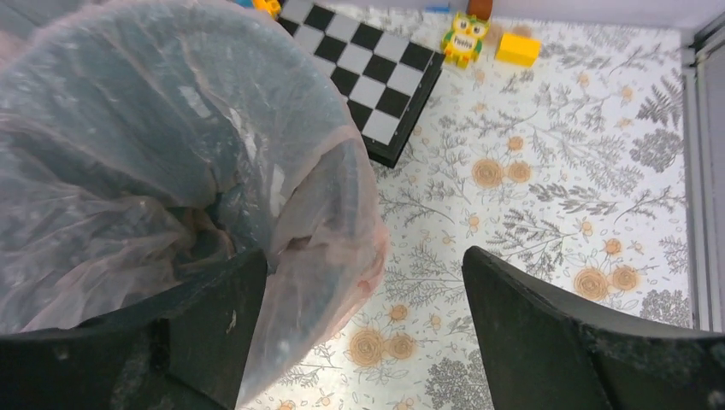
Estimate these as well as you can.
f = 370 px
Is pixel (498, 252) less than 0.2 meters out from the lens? no
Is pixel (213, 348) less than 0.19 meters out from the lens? yes
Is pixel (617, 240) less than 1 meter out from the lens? yes
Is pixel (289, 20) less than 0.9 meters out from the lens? yes
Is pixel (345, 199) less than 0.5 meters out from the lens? yes
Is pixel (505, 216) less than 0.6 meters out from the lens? yes
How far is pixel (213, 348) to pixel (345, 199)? 0.11 meters
